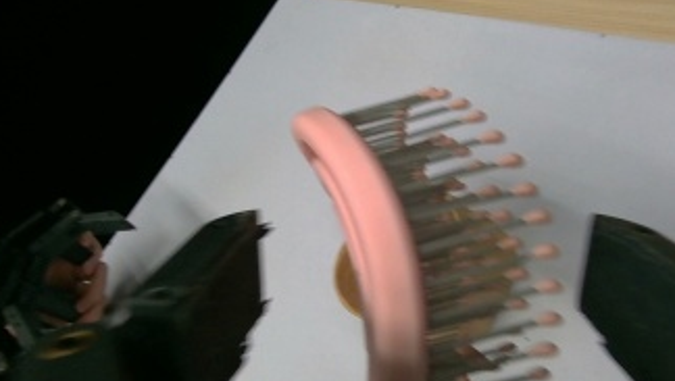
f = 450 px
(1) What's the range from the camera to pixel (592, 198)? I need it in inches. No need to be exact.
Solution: Its depth is about 10 in.
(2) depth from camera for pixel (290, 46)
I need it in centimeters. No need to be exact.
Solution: That's 51 cm.
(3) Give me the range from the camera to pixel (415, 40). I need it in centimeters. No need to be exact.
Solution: Around 40 cm.
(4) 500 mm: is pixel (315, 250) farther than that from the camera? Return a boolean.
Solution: False
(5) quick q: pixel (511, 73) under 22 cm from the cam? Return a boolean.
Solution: False
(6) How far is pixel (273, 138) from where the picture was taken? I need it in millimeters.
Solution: That's 456 mm.
